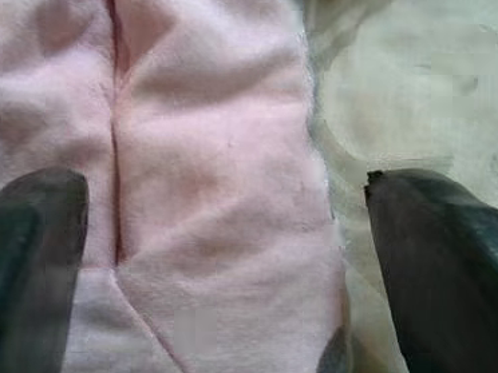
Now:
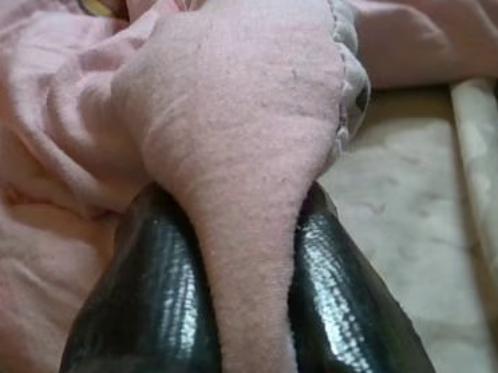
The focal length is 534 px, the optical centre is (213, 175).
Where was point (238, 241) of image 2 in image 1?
moved
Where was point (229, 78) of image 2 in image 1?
moved
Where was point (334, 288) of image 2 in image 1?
moved
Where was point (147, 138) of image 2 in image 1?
moved
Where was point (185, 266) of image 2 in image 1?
moved
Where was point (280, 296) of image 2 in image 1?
moved
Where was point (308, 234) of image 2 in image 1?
moved
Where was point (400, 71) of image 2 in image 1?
out of view
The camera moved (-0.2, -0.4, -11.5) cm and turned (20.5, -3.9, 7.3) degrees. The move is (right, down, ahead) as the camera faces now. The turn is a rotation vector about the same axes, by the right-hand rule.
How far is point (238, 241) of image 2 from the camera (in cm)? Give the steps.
Same point in image 1: it moved, so can't triangulate
Depth by eye: about 6.1 cm
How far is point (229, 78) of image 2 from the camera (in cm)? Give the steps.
Same point in image 1: it moved, so can't triangulate
Depth by eye: about 7.9 cm
